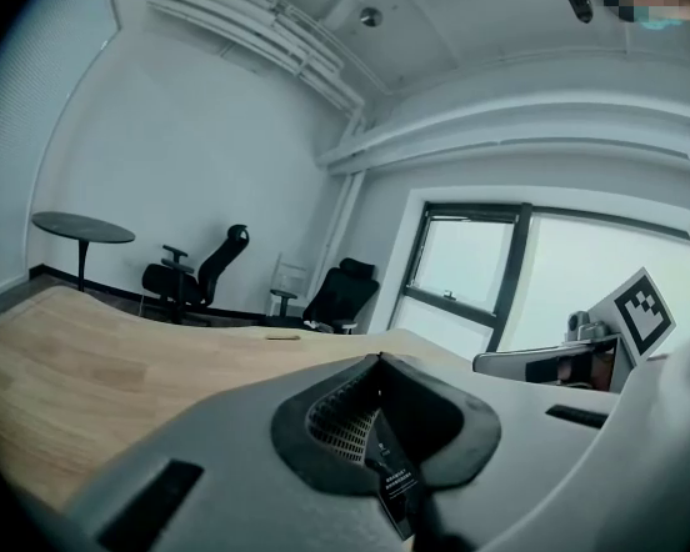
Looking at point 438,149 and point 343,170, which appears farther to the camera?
point 343,170

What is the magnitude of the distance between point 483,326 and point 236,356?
1513 millimetres

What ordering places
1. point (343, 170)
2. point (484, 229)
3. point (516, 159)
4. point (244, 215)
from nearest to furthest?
point (516, 159), point (484, 229), point (244, 215), point (343, 170)

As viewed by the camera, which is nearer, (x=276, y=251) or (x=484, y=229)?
(x=484, y=229)

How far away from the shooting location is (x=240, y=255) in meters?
1.931

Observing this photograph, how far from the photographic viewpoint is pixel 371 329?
1711mm

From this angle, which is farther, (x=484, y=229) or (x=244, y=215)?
(x=244, y=215)

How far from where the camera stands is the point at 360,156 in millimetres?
1767

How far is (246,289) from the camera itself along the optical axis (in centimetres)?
204.5

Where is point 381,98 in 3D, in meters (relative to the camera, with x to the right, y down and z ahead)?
(0.414, -2.358, 1.863)

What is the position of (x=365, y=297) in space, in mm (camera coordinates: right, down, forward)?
(173, 188, 1602)

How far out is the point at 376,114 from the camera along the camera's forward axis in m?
2.027

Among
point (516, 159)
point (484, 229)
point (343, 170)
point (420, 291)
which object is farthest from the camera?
point (343, 170)

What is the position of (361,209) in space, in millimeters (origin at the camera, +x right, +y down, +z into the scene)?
(187, -780, 2111)

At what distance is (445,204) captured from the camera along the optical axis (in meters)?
1.549

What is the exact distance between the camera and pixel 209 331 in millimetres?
461

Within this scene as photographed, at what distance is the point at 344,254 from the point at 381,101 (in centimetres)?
215.9

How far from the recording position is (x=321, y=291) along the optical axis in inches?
67.70

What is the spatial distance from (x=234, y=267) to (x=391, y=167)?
1981 mm

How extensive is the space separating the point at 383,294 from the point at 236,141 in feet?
6.998

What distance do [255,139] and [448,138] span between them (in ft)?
6.195

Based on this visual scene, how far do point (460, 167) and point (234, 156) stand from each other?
7.020ft

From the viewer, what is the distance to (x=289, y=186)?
6.697ft
